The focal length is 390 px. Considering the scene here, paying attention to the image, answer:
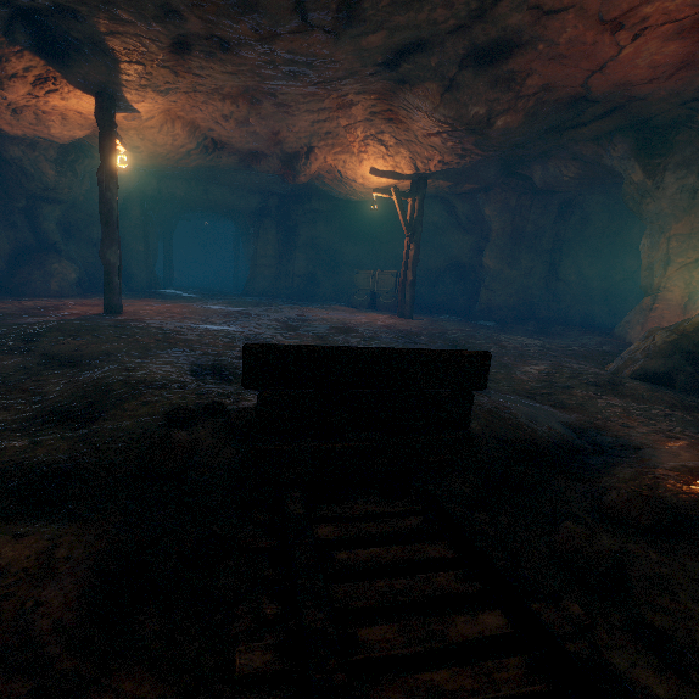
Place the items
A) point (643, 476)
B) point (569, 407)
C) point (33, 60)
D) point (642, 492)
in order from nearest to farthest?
point (642, 492), point (643, 476), point (569, 407), point (33, 60)

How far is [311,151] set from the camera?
12.2 metres

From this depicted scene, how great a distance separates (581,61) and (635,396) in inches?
218

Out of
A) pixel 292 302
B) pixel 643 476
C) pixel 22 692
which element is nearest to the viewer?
pixel 22 692

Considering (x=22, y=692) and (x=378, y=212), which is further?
(x=378, y=212)

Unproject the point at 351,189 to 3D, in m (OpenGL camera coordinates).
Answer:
(0.05, 6.06, -14.83)

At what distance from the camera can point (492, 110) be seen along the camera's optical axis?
766 cm

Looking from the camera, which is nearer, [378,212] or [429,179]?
[429,179]

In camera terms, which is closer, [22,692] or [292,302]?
[22,692]

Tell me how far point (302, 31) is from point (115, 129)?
541cm

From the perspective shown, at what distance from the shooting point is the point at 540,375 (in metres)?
5.53

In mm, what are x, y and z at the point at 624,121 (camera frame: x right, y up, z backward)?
(6191, 5160, -9011)

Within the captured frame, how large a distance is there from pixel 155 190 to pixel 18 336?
1552 centimetres

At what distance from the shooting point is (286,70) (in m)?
7.24

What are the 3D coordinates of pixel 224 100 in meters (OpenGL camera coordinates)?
(-3.14, 6.23, -9.79)

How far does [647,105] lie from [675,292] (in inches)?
163

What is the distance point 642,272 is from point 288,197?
1498cm

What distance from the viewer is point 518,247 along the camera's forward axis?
15.1m

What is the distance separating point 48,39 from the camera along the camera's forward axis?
7.04 metres

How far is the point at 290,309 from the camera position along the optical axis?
40.7 feet

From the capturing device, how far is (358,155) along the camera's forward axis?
39.8ft

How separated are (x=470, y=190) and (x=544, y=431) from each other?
13525mm

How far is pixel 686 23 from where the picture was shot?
224 inches
